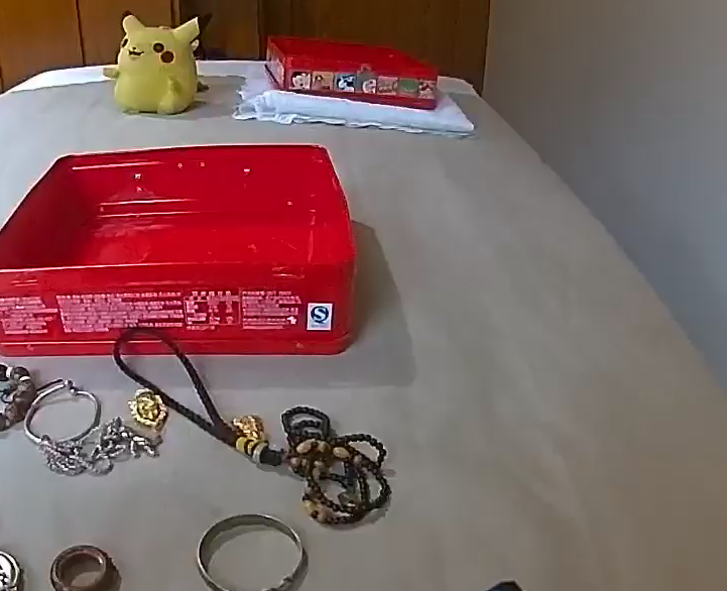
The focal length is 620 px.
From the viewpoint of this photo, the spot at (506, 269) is fifty-four centimetres away.
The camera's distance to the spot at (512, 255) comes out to fifty-seven centimetres.
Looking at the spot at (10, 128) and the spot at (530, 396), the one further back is the spot at (10, 128).
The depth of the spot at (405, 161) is seventy-six centimetres.
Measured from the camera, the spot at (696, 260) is one hundred twenty-seven centimetres away.
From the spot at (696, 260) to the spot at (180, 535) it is one hundred thirty-three centimetres.
